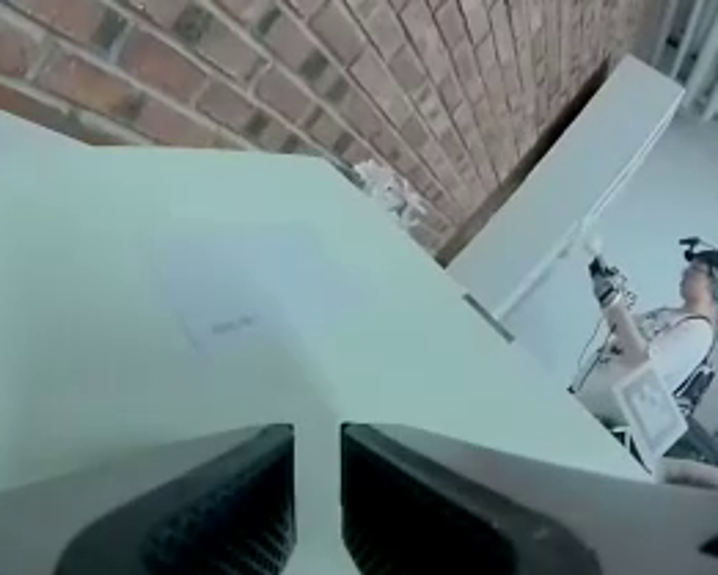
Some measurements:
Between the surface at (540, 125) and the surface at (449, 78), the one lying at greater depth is the surface at (540, 125).
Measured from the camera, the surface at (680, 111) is 2.2 metres away.
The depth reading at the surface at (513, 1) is 0.7 metres.
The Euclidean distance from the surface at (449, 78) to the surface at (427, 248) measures 0.8 metres.
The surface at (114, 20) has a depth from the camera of 0.3 metres.
